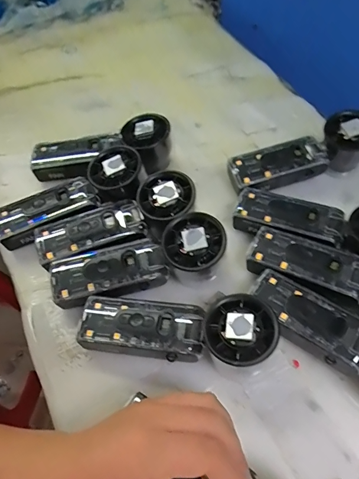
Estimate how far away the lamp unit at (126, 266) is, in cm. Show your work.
Endpoints: (52, 294), (227, 236)
Physical size: about 17.7 cm
Size in pixels = sqrt((227 - 52)^2 + (294 - 236)^2) = 184 px
Focal length: about 370 px
Depth = focal length * physical size / size in pixels = 370 * 17.7 / 184 = 35.6 cm
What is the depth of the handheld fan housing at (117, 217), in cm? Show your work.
Endpoints: (39, 259), (194, 185)
Physical size: about 17.8 cm
Size in pixels = sqrt((194 - 39)^2 + (259 - 185)^2) = 172 px
Depth = focal length * physical size / size in pixels = 370 * 17.8 / 172 = 38.3 cm
